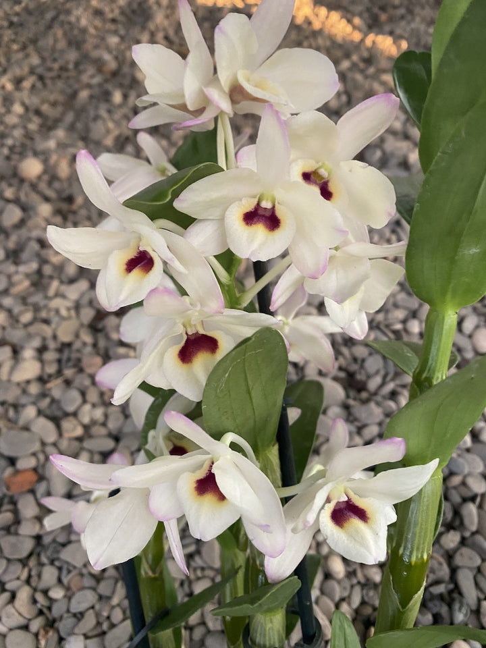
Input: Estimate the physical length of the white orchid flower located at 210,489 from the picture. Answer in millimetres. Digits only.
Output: 67
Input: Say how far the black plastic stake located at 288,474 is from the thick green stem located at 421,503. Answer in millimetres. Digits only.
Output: 63
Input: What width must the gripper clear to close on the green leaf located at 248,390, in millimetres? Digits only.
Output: 31
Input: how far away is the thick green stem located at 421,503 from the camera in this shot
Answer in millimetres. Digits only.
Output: 450
